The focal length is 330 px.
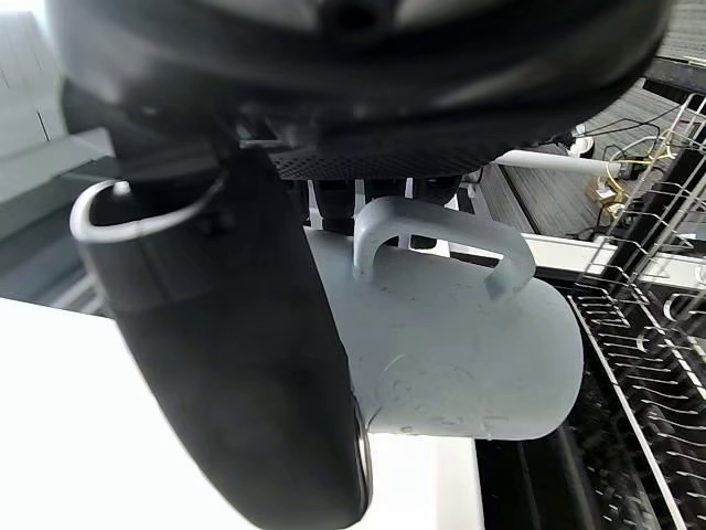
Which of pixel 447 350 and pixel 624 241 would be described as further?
pixel 624 241

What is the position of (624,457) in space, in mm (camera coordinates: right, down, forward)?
(299, 207, 366)

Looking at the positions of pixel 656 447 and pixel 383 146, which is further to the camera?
pixel 656 447

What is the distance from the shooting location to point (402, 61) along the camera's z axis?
1.69 inches

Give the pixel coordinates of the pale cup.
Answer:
[463,341]

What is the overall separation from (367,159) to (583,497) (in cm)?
40.4

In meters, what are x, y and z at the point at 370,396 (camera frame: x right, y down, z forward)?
(0.003, 0.033, 0.088)

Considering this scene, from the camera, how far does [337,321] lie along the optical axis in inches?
3.43

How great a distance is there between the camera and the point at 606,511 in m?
0.321

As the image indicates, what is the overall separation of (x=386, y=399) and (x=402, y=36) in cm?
8.0

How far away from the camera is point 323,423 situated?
0.210ft

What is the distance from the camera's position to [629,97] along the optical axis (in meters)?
1.308

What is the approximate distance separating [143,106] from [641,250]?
659 millimetres

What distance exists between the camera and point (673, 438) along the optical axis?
371 mm

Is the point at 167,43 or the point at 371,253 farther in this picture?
the point at 371,253

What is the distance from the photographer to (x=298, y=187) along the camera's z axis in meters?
0.109

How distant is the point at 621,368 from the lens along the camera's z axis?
1.494ft
